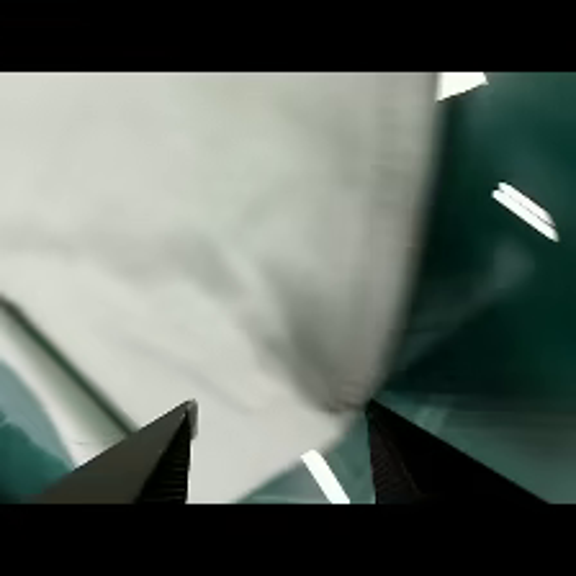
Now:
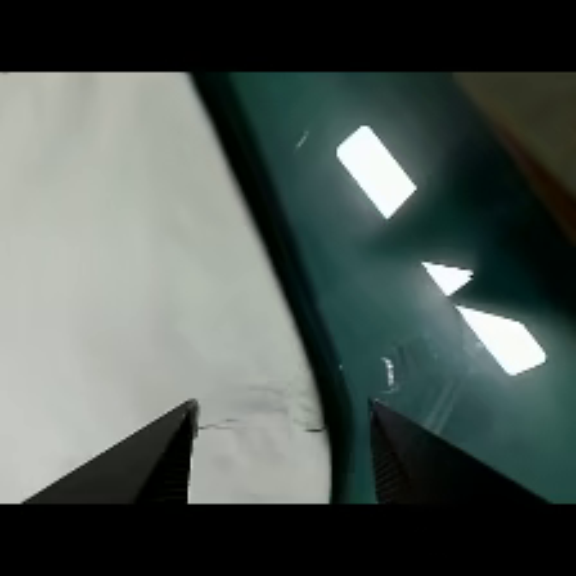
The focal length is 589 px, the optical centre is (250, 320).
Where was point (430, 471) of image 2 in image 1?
on the gripper
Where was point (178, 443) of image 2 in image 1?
on the gripper
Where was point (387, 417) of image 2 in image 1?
on the gripper
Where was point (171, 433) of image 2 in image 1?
on the gripper
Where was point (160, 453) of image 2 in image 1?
on the gripper
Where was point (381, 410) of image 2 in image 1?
on the gripper
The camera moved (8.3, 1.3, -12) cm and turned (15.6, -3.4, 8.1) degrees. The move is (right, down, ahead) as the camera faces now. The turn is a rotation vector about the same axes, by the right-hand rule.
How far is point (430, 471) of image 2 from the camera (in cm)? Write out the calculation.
Same point in image 1: it moves with the camera, so can't triangulate
Depth by eye ≈ 14.0 cm
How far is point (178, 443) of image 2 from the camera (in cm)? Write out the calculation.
Same point in image 1: it moves with the camera, so can't triangulate
Depth by eye ≈ 17.4 cm
